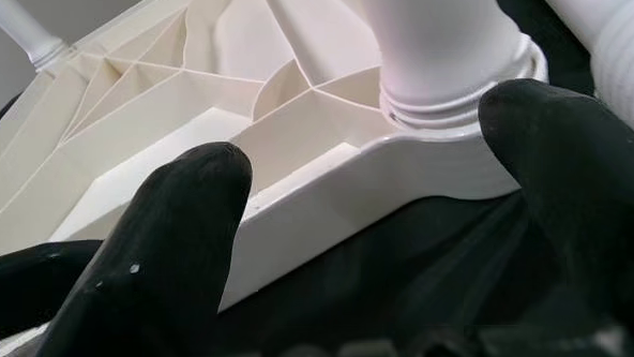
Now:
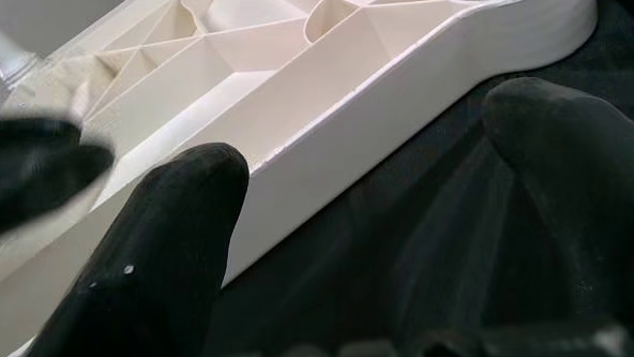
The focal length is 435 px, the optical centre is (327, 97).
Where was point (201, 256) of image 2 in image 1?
on the gripper
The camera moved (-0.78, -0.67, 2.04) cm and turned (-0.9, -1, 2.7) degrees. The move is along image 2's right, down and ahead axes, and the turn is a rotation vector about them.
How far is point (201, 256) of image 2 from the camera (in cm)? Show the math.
In image 1: it moves with the camera, so can't triangulate
Depth ≈ 7.5 cm
